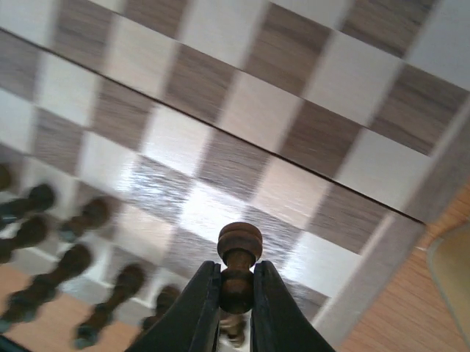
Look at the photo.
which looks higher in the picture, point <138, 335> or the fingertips the fingertips
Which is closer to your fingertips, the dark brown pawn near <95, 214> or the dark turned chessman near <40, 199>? the dark brown pawn
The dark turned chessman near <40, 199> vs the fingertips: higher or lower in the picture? higher
